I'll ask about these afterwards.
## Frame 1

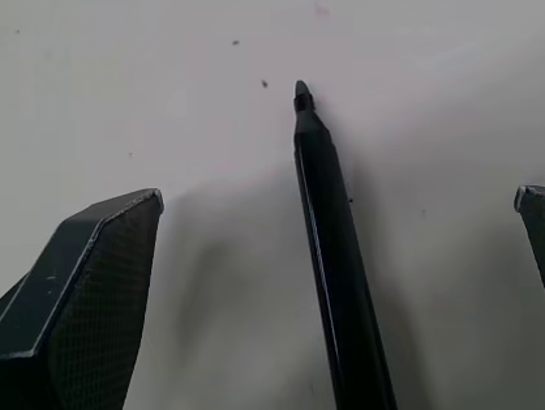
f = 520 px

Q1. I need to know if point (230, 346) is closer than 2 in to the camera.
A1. Nope

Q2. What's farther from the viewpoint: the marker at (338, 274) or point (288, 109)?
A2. Point (288, 109)

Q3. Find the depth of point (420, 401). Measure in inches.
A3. 3.8 in

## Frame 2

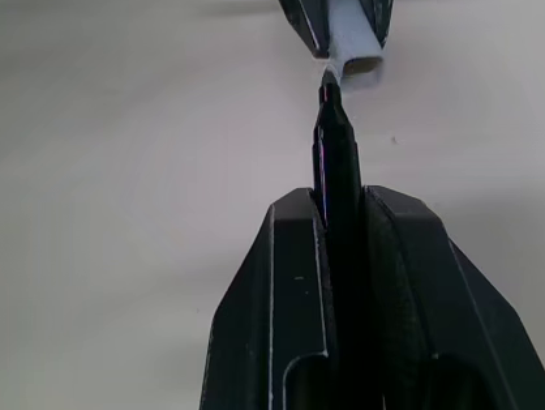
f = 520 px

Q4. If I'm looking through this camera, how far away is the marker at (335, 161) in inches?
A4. 3.8 in

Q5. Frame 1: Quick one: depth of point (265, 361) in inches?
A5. 4.0 in

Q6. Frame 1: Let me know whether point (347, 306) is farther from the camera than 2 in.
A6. Yep

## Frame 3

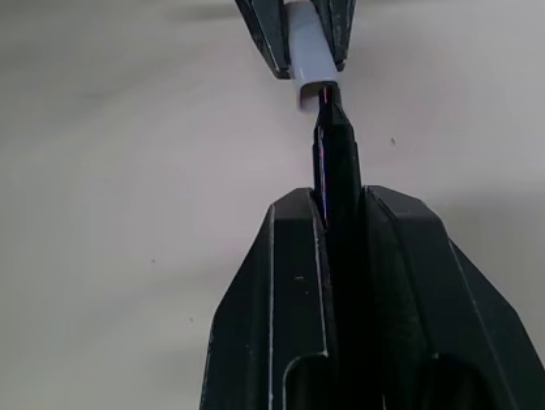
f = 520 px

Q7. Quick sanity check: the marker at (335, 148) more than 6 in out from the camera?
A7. Nope

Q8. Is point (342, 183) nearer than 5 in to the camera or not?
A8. Yep

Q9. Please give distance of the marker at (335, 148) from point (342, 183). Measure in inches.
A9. 0.3 in

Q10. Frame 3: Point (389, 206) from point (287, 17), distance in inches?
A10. 2.3 in

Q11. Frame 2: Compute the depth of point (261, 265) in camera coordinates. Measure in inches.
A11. 2.8 in

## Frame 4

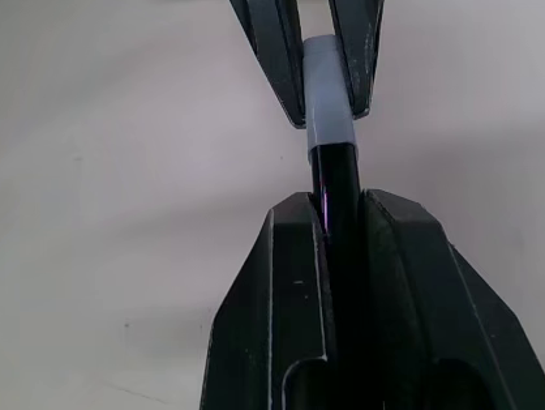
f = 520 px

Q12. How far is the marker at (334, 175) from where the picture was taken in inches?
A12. 3.7 in

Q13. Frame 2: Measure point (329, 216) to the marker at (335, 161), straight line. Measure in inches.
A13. 0.5 in

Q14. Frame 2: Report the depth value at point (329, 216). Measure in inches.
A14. 3.6 in

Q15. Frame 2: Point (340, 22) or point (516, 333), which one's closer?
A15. Point (516, 333)

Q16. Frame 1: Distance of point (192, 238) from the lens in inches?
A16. 4.6 in

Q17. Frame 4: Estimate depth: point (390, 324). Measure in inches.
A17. 2.8 in

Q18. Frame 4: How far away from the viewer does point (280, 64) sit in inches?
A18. 4.0 in

